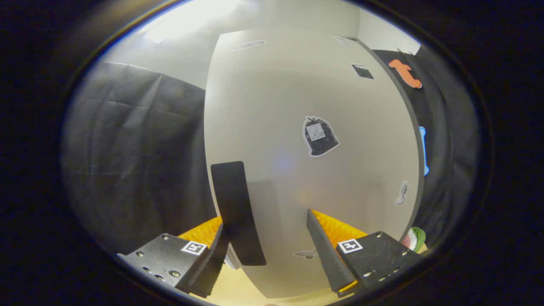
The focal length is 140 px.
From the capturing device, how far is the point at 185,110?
28.11 inches

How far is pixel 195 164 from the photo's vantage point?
79.4 cm

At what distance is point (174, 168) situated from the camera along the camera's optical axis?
61.6 cm

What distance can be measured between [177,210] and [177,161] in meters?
0.313

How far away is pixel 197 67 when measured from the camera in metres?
0.785

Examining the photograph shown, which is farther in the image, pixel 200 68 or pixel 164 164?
pixel 200 68

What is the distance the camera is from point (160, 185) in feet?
1.672

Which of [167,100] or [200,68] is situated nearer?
[167,100]

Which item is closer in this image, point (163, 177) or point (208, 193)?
point (163, 177)

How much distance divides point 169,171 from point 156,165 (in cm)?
9.3

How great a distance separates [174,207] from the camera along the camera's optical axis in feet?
1.835

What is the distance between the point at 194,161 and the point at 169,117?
0.364 metres

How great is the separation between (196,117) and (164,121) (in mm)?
283

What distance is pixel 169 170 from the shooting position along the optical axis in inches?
22.93

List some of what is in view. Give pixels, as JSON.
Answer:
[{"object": "black vertical handle strip", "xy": [236, 208]}, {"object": "white shoe cabinet door", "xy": [297, 106]}]

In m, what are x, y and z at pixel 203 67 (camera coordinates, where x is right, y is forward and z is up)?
(-0.639, 0.843, 0.919)

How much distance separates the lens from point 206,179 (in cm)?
85.5

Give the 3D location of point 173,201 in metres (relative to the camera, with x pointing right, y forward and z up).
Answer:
(-0.546, 0.563, -0.265)
